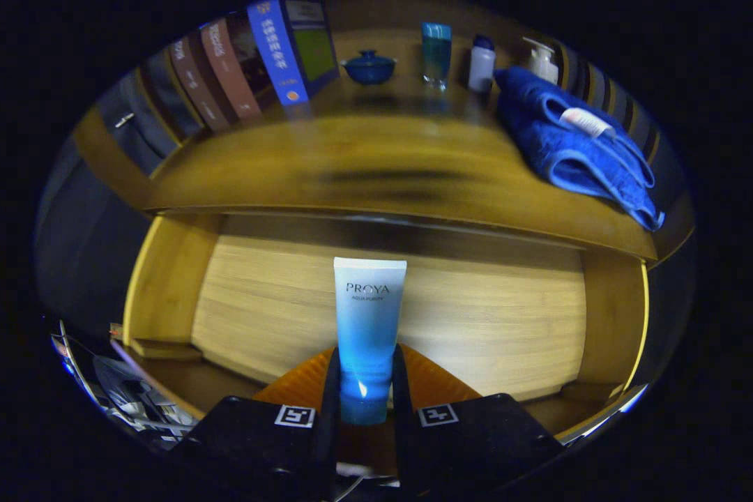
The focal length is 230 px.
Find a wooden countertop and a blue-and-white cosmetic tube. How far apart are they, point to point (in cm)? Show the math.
Wooden countertop: pixel (364, 166), depth ≈ 13.8 cm
Blue-and-white cosmetic tube: pixel (369, 328), depth ≈ 11.8 cm
Offset in the image plane ≈ 11.2 cm
Depth offset = 13.8 - 11.8 = 2.0 cm
Straight-line distance = sqrt(offset in the image plane^2 + depth offset^2) = sqrt(11.2^2 + 2.0^2) = 11.4 cm
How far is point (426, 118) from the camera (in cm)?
16.4
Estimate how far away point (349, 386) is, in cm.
11.7
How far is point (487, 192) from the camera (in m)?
0.12
